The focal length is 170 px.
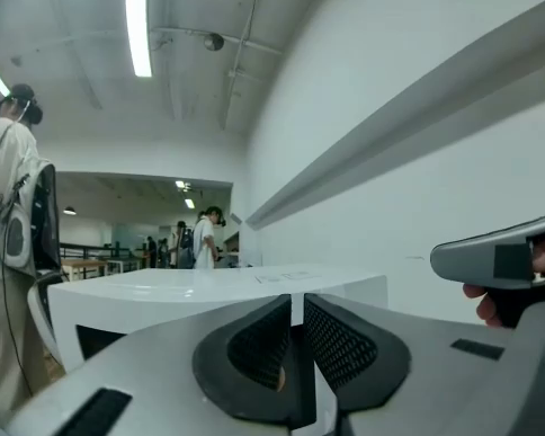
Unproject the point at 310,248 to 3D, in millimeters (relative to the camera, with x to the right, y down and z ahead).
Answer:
(254, 210, 1129)

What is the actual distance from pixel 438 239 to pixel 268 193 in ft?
4.21

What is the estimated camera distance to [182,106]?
2320 millimetres

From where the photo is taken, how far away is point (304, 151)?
35.85 inches

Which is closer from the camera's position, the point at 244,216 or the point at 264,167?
the point at 264,167

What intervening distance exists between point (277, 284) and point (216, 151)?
287.9cm

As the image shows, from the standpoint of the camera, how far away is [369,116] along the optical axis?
0.47 meters

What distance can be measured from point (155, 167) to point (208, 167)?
0.82 m

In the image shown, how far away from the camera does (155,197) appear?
411.2cm

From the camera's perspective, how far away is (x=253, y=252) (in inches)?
83.25

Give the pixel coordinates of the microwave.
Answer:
(216, 285)

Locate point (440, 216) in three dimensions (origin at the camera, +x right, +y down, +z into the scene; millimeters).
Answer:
(521, 2, 382)

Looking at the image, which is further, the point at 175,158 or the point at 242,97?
the point at 175,158

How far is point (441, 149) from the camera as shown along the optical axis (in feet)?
1.18

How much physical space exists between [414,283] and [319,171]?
735 millimetres

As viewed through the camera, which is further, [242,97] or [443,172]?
[242,97]

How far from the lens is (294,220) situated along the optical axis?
54.17 inches

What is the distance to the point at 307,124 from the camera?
88.5 cm
